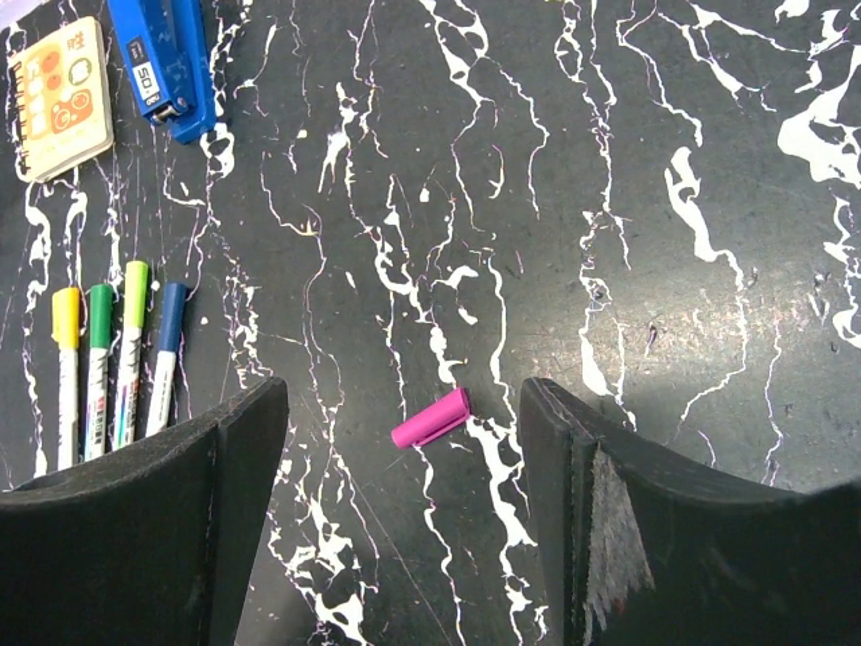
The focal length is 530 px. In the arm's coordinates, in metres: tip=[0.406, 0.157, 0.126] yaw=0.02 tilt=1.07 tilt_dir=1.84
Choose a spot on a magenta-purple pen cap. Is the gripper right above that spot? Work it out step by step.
Magenta-purple pen cap: pixel (450, 411)
Spot straight below the gripper: (503, 393)
Gap right in the picture ≈ -0.023 m
Gap up in the picture ≈ -0.009 m
Picture right, in the arm's axes = (cos(yaw), sin(yaw)) = (cos(0.02), sin(0.02)) = (1.000, 0.020)
Picture up, in the arm's axes = (-sin(yaw), cos(yaw)) = (-0.020, 1.000)
Move = gap right × picture right + gap up × picture up = -0.023 × (1.000, 0.020) + (-0.009) × (-0.020, 1.000) = (-0.023, -0.009) m
New position = tip + move = (0.406, 0.157) + (-0.023, -0.009) = (0.383, 0.148) m
Distance to move = √((-0.023)² + (-0.009)²) = 0.025 m
Lined up (within 0.02 m)? 0.025 ≥ 0.02, so no
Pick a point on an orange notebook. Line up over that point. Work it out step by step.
Orange notebook: pixel (61, 74)
Spot straight below the gripper: (503, 393)
Gap right in the picture ≈ -0.314 m
Gap up in the picture ≈ 0.228 m
Picture right, in the arm's axes = (cos(yaw), sin(yaw)) = (cos(0.02), sin(0.02)) = (1.000, 0.020)
Picture up, in the arm's axes = (-sin(yaw), cos(yaw)) = (-0.020, 1.000)
Move = gap right × picture right + gap up × picture up = -0.314 × (1.000, 0.020) + 0.228 × (-0.020, 1.000) = (-0.319, 0.222) m
New position = tip + move = (0.406, 0.157) + (-0.319, 0.222) = (0.087, 0.379) m
Distance to move = √((-0.319)² + 0.222²) = 0.389 m
Lined up before moving (within 0.02 m)? 0.389 ≥ 0.02, so no
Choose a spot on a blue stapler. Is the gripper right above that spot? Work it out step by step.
Blue stapler: pixel (159, 32)
Spot straight below the gripper: (503, 393)
Gap right in the picture ≈ -0.195 m
Gap up in the picture ≈ 0.214 m
Picture right, in the arm's axes = (cos(yaw), sin(yaw)) = (cos(0.02), sin(0.02)) = (1.000, 0.020)
Picture up, in the arm's axes = (-sin(yaw), cos(yaw)) = (-0.020, 1.000)
Move = gap right × picture right + gap up × picture up = -0.195 × (1.000, 0.020) + 0.214 × (-0.020, 1.000) = (-0.199, 0.210) m
New position = tip + move = (0.406, 0.157) + (-0.199, 0.210) = (0.207, 0.367) m
Distance to move = √((-0.199)² + 0.210²) = 0.289 m
Lined up (within 0.02 m)? 0.289 ≥ 0.02, so no
